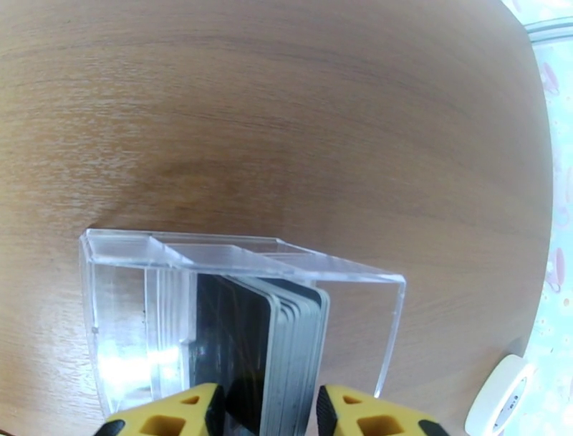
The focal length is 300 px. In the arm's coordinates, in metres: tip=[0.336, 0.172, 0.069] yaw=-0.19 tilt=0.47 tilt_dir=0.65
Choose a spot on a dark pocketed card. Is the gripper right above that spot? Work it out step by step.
Dark pocketed card: at (228, 355)
Going straight down, the gripper lands at: (287, 388)
Gap right in the image ≈ -0.018 m
Gap up in the image ≈ 0.012 m
Image right, in the arm's axes = (cos(yaw), sin(yaw)) = (cos(-0.19), sin(-0.19)) = (0.982, -0.189)
Image up, in the arm's axes = (-sin(yaw), cos(yaw)) = (0.189, 0.982)
Move = gap right × image right + gap up × image up = -0.018 × (0.982, -0.189) + 0.012 × (0.189, 0.982) = (-0.015, 0.015) m
Target = tip + move = (0.336, 0.172) + (-0.015, 0.015) = (0.321, 0.187) m
Length of the move = √((-0.015)² + 0.015²) = 0.021 m
Lined up (within 0.02 m)? 0.021 ≥ 0.02, so no
